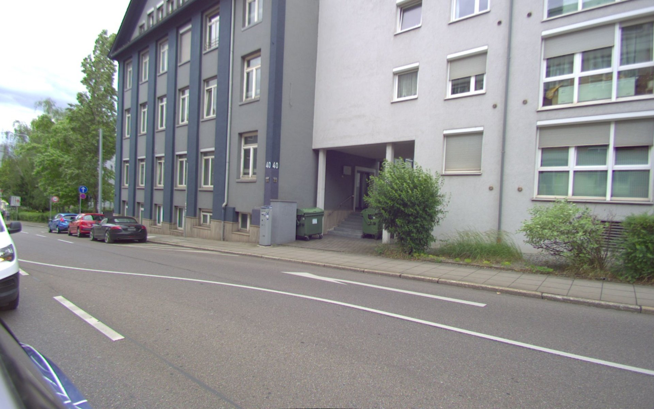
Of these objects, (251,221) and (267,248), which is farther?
(251,221)

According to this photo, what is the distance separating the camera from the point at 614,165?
9562mm

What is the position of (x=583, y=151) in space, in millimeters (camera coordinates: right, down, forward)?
(7784, -1496, 10117)

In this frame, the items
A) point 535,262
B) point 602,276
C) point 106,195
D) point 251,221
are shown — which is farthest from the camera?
point 106,195

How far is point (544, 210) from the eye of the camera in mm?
9204

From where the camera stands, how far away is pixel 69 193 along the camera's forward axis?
3980 centimetres

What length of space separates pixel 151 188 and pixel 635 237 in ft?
80.3

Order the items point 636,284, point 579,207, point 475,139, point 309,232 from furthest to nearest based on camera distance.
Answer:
1. point 309,232
2. point 475,139
3. point 579,207
4. point 636,284

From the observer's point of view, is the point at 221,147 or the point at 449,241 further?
the point at 221,147

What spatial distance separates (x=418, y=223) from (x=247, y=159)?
10911 millimetres

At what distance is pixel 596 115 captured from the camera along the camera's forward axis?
9.71m

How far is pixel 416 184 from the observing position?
34.9 ft

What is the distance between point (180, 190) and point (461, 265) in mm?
17068

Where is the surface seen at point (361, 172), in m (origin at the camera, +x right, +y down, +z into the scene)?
(2.39, -1.81, 20.74)

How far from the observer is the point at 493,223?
37.6 feet

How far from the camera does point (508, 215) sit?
36.6 feet

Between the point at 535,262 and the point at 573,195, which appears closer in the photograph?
the point at 535,262

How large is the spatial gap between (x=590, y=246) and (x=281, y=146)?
11.6 metres

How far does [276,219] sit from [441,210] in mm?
6770

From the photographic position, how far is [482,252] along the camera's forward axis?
975 cm

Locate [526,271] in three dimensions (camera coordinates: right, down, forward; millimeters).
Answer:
(5105, 1638, 8474)

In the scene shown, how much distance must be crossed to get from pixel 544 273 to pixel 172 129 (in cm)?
2064

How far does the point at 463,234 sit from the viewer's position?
11264 mm
